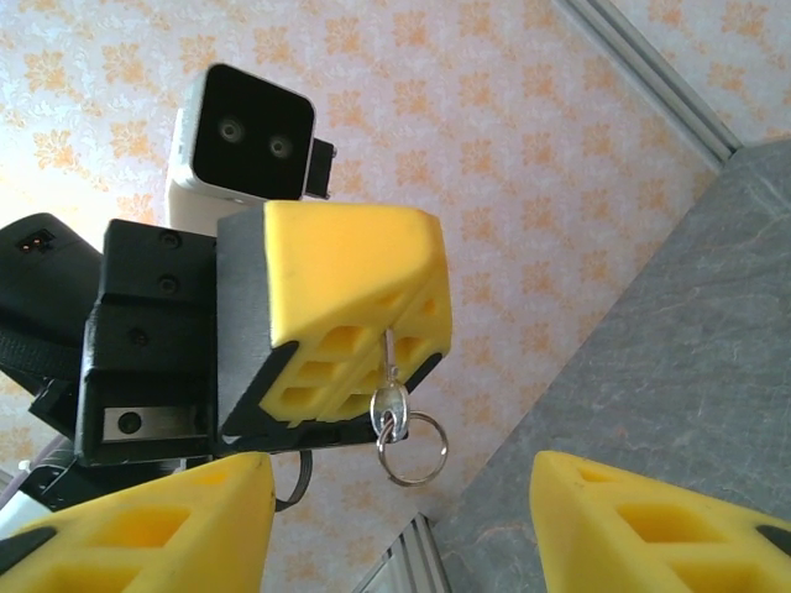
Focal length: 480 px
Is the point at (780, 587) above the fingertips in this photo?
No
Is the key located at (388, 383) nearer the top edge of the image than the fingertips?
Yes
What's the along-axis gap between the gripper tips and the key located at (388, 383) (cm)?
About 3.3 centimetres
